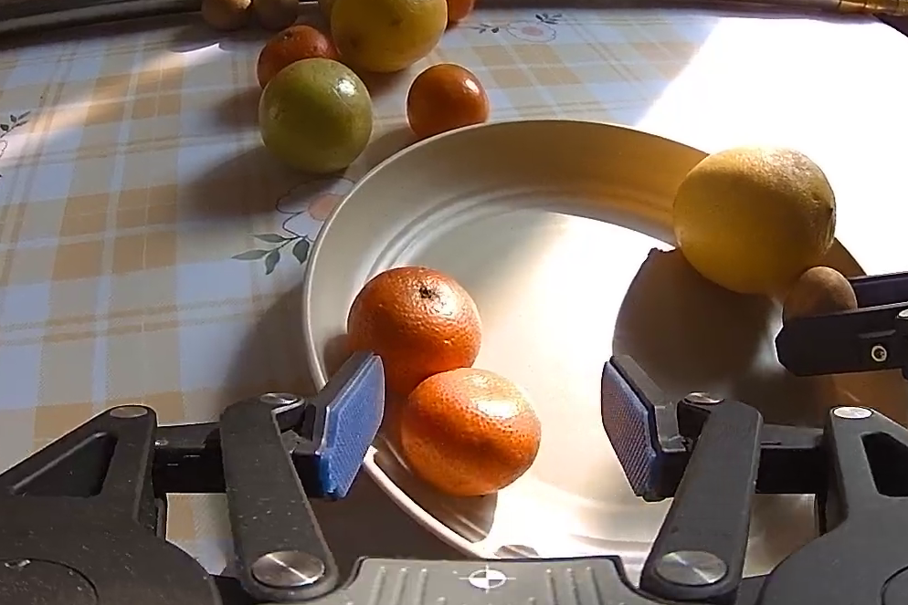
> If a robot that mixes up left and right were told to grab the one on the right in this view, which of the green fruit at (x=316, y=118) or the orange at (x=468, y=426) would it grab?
the green fruit
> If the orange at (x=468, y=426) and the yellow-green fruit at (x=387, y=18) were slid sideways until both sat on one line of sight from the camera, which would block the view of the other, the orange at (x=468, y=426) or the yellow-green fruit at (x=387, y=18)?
the orange
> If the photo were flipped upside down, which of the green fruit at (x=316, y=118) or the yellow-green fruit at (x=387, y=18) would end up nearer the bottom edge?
the yellow-green fruit
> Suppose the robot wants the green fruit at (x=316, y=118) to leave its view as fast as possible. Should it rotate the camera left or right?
right
